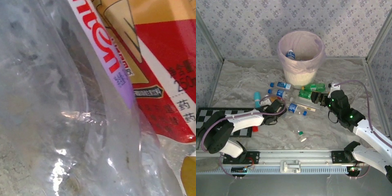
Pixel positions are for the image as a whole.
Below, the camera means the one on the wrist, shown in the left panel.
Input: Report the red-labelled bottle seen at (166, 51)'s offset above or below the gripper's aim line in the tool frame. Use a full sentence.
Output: To line the gripper up with the red-labelled bottle seen at (166, 51) in its own frame, it must move 0.055 meters up.
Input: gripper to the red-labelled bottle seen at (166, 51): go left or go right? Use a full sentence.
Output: To grasp the red-labelled bottle seen at (166, 51), the jaws have to slide right.
